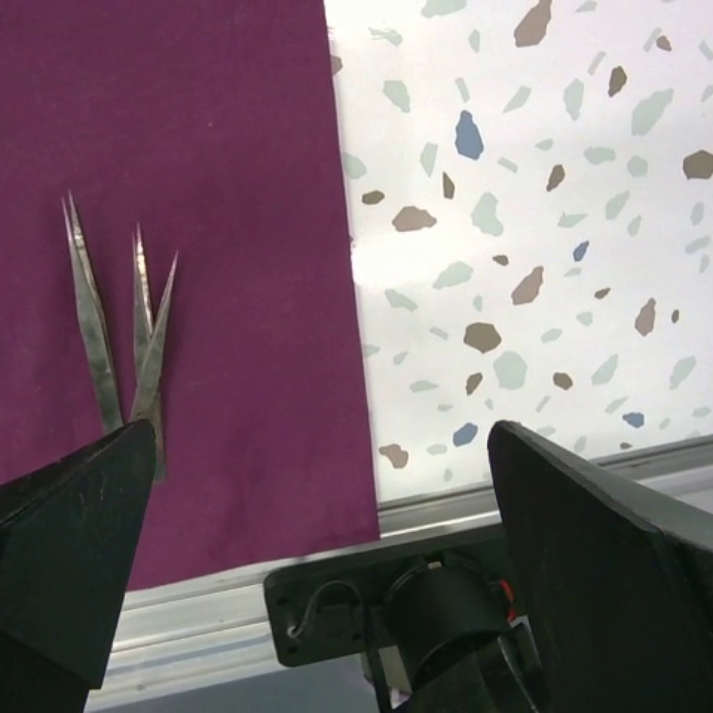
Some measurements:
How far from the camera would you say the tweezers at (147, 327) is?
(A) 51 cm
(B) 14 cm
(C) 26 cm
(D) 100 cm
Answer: (C)
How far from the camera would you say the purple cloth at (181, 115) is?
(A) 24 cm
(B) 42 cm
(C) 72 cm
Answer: (A)
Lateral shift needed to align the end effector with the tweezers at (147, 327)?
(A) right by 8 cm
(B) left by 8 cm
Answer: (B)
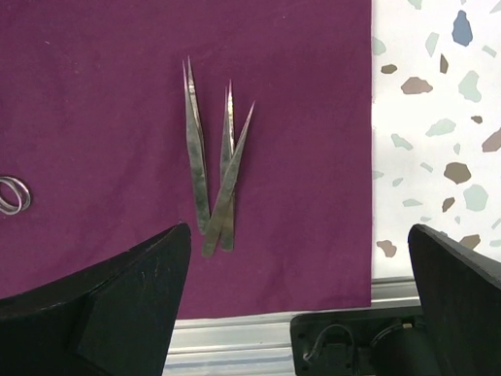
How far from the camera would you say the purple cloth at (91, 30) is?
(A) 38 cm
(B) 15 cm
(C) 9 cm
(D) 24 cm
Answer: (D)
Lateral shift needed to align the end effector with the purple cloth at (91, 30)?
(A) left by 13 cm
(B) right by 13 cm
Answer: (A)
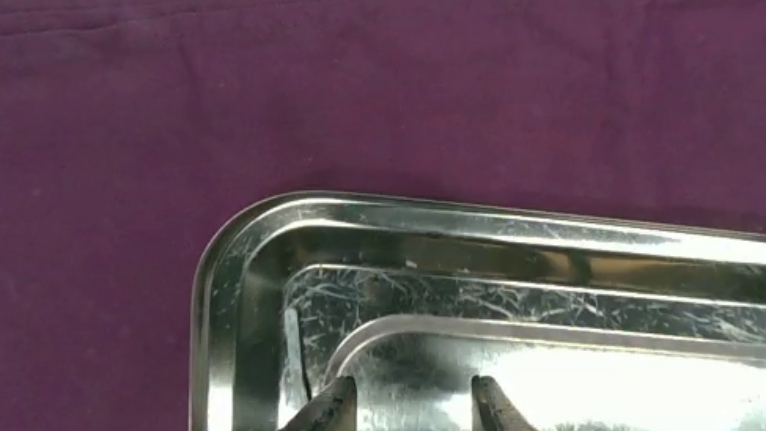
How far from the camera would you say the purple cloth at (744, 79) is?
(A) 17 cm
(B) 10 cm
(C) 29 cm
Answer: (A)
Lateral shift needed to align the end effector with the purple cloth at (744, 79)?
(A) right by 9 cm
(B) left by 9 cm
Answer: (A)
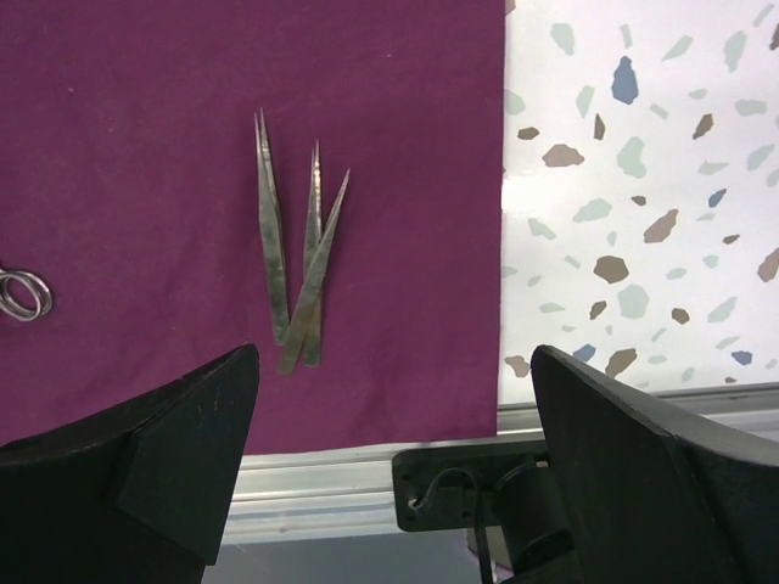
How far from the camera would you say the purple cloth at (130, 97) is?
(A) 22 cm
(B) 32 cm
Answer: (A)
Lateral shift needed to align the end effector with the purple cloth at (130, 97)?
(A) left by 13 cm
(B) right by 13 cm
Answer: (A)
